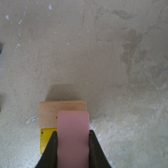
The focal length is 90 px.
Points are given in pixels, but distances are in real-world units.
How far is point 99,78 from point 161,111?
11.2cm

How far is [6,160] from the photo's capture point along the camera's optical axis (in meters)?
0.122

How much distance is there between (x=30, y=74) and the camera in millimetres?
137

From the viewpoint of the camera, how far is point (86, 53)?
0.157 m

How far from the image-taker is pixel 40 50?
0.143 metres

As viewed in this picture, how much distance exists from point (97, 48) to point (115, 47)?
3.1cm

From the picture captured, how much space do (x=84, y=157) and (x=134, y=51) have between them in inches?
6.50

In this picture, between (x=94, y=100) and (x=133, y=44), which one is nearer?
(x=94, y=100)

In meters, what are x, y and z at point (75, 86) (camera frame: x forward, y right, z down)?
(0.149, -0.014, 0.004)

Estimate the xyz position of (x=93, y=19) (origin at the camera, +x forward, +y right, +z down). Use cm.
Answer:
(16.4, 1.5, -10.3)

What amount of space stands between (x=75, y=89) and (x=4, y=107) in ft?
0.363

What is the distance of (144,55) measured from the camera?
17.5 cm

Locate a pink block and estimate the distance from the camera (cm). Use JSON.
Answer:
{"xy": [73, 120], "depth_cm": 8.6}

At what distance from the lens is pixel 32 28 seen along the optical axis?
0.143m

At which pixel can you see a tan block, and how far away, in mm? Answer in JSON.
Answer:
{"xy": [49, 112], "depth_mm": 111}

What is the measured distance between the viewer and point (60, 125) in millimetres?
84

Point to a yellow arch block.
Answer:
(45, 139)

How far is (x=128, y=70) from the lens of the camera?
6.61 inches

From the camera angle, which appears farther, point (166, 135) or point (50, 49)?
point (166, 135)

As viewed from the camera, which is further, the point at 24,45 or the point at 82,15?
the point at 82,15
